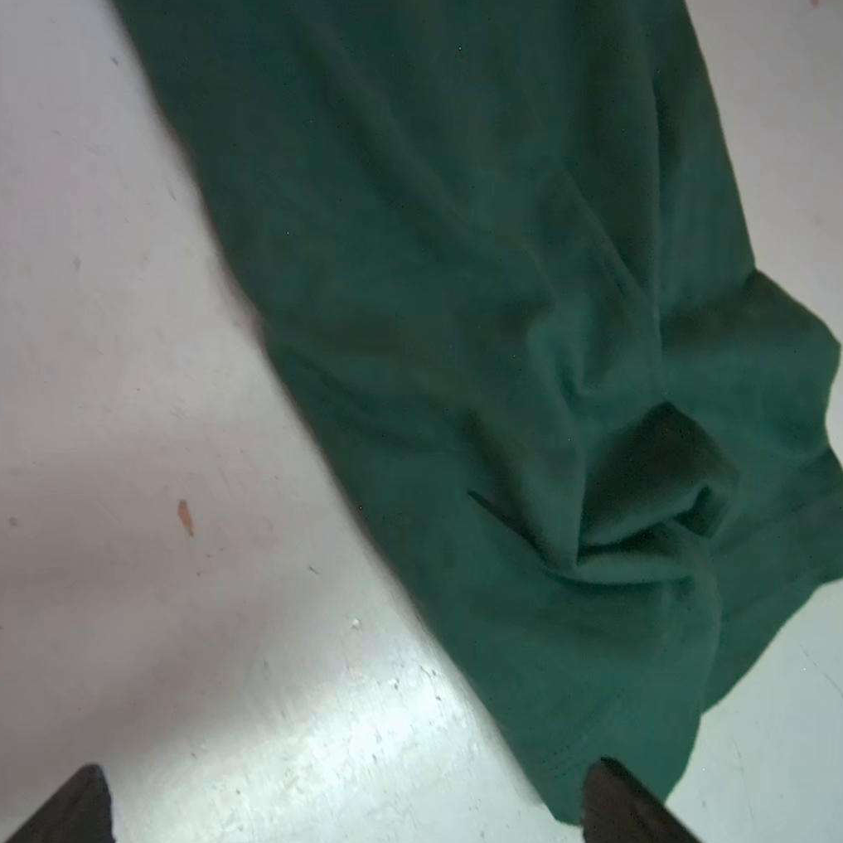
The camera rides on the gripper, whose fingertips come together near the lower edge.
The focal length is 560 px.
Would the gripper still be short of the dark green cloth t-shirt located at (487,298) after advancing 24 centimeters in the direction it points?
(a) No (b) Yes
a
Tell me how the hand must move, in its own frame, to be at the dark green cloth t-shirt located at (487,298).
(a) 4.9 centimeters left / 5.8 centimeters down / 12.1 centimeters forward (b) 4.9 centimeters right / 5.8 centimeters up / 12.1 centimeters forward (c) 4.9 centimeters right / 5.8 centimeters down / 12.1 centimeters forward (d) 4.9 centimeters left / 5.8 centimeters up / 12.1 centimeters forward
b
